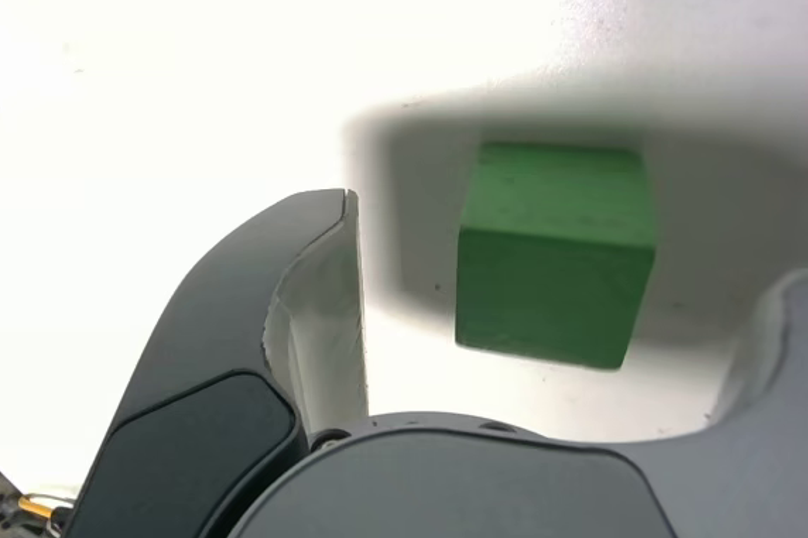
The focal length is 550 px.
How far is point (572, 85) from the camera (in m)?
0.134
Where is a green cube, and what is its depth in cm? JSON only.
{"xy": [555, 260], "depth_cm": 11.9}
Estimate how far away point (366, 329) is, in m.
0.213
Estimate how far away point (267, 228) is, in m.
0.103
